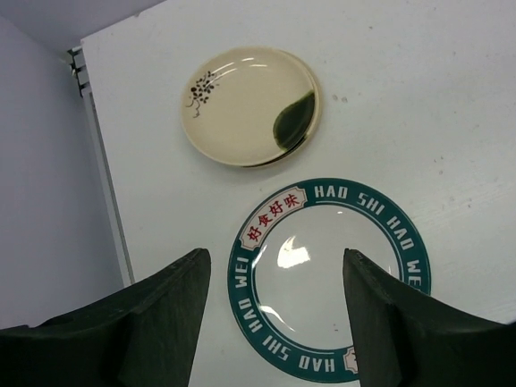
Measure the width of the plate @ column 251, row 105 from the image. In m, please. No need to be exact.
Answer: 0.16 m
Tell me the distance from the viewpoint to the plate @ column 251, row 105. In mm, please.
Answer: 400 mm
